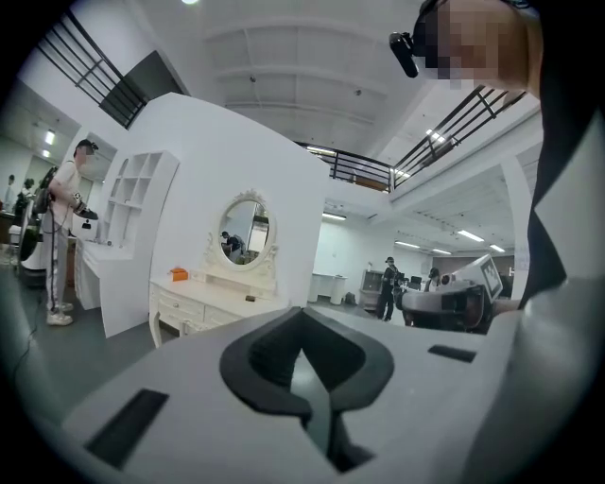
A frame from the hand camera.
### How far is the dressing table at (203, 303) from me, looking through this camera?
0.719 meters

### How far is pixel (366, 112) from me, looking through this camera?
3.478 meters

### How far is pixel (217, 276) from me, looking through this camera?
1.018 meters

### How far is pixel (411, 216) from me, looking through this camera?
3.184 meters

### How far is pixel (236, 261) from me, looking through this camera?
1.193 meters

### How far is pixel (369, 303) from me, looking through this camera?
3.943 meters

